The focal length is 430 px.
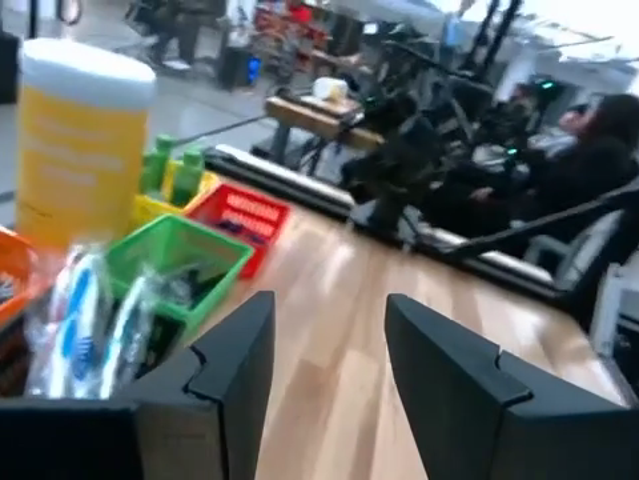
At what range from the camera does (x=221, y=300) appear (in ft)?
1.47

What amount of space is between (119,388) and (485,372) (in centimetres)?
26.2

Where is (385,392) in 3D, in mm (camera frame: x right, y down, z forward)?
(62, 144, 411)

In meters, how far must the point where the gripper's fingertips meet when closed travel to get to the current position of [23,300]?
0.29

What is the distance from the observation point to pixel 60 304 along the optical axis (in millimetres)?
293

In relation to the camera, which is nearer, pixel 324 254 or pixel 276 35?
pixel 324 254

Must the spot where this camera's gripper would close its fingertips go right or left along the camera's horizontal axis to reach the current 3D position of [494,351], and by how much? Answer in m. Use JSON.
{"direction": "right", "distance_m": 0.027}

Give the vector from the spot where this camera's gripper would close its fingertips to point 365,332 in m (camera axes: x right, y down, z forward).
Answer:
(0.047, 0.083, 0.373)

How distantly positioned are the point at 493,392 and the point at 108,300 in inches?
12.70

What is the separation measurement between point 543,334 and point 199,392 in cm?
65.3

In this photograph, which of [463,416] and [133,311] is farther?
[133,311]

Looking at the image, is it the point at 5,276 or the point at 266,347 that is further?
the point at 5,276

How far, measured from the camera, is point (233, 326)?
83mm

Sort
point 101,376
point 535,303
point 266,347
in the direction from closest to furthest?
point 266,347 → point 101,376 → point 535,303

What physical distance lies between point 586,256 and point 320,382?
0.60 metres

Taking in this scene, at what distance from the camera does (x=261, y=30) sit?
414.8 centimetres

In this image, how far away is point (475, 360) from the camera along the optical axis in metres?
0.07

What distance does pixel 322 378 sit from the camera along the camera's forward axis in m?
0.40

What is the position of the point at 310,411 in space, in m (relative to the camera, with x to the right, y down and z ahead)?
(-0.008, 0.144, 0.362)

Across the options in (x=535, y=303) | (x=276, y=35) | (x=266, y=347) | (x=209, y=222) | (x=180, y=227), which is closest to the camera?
(x=266, y=347)

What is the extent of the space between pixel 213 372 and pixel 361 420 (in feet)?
1.11

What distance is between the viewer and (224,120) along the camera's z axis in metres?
3.70

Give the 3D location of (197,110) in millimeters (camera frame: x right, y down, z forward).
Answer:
(-1076, -1142, 3738)

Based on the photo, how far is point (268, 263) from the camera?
0.55 metres

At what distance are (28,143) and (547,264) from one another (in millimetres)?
853

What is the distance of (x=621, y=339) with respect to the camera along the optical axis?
0.70 metres

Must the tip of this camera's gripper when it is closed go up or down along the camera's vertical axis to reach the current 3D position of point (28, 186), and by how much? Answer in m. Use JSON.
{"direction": "up", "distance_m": 0.066}
